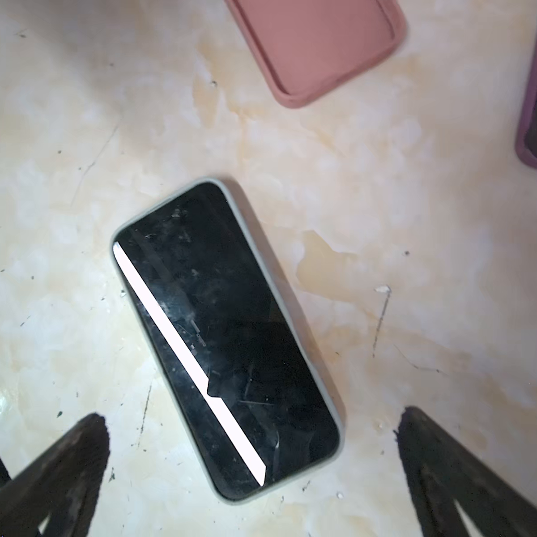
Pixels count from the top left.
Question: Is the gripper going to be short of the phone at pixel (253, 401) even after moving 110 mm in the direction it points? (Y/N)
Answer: N

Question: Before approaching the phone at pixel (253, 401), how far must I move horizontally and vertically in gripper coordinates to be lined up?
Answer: right: 3 mm, down: 45 mm

